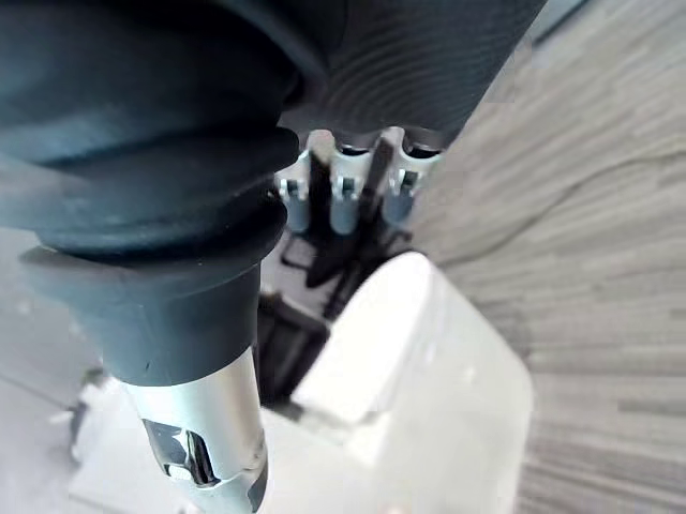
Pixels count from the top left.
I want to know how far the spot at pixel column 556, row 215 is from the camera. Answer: Approximately 104.5 centimeters.
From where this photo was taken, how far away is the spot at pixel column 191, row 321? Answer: 6.8 centimeters, roughly.
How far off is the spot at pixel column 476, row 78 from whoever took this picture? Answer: The depth is 7.6 centimeters.
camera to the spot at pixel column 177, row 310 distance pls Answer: It's about 6.4 centimeters away.
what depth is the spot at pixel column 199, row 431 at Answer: Roughly 9.2 centimeters.
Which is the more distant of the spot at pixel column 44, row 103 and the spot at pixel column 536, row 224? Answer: The spot at pixel column 536, row 224 is deeper.
